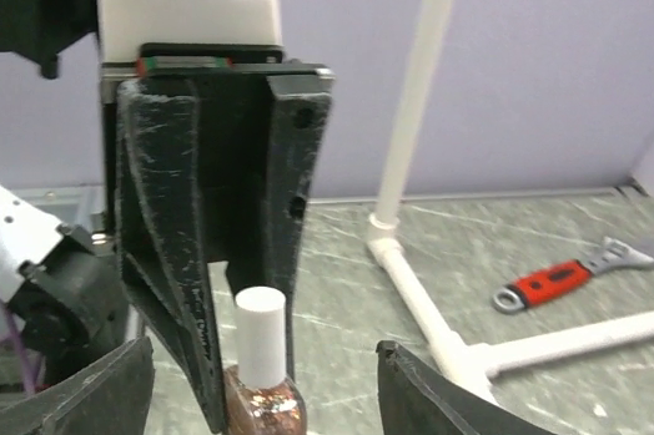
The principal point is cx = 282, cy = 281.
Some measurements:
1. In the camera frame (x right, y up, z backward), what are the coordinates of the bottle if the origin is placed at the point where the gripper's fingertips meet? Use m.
(0.001, -0.027, -0.026)
